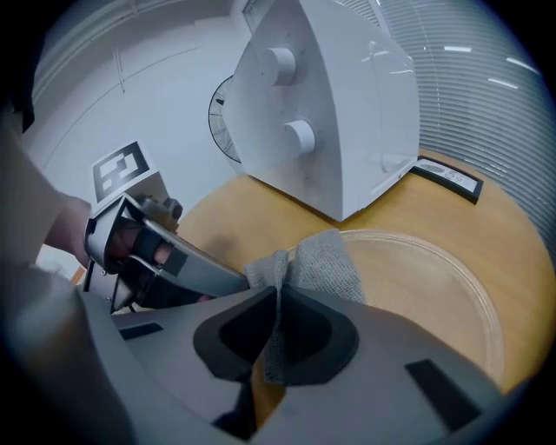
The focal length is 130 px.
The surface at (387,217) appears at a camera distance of 15 centimetres.
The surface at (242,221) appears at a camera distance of 25 centimetres.
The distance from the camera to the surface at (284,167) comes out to 20 centimetres.
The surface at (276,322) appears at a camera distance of 10 centimetres.
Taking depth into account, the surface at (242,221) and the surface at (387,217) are 24 centimetres apart.
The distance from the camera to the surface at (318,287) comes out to 10 centimetres.
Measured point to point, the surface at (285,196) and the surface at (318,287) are 20 centimetres apart.
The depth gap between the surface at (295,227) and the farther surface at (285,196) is 8 centimetres.
